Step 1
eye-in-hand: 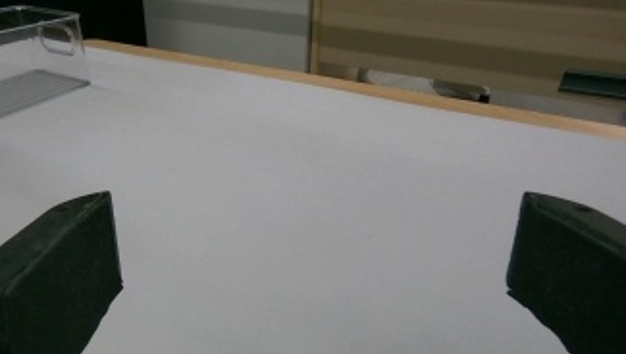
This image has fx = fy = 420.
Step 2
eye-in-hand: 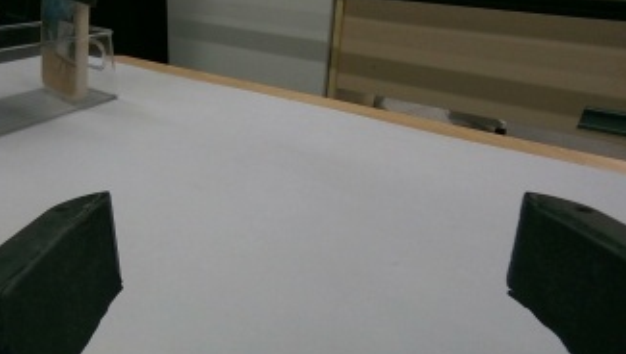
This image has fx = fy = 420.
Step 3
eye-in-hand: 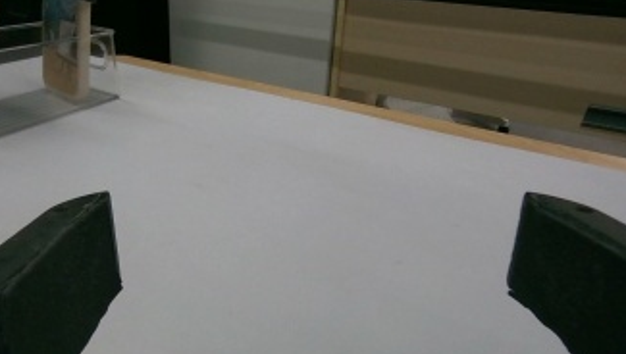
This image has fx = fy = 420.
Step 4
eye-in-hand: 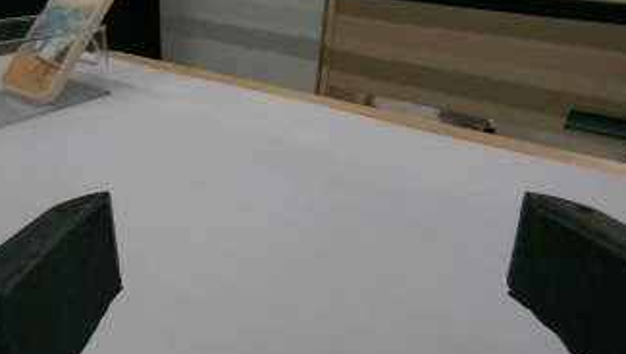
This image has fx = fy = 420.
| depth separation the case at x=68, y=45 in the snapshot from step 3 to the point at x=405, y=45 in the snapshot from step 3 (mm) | 1054 |
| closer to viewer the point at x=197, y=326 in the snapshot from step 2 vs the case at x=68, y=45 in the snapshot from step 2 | point at x=197, y=326 in the snapshot from step 2 |
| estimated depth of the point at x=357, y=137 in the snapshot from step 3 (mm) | 407 |
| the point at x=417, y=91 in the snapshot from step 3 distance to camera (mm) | 1504 |
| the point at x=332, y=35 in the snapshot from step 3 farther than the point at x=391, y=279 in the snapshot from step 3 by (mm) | 1283 |
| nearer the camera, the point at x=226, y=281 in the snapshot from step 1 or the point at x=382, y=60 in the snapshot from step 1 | point at x=226, y=281 in the snapshot from step 1 |
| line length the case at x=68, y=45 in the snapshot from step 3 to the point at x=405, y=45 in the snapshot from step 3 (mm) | 1229 |
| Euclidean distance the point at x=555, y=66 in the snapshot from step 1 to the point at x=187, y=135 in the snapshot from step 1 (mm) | 1303 |
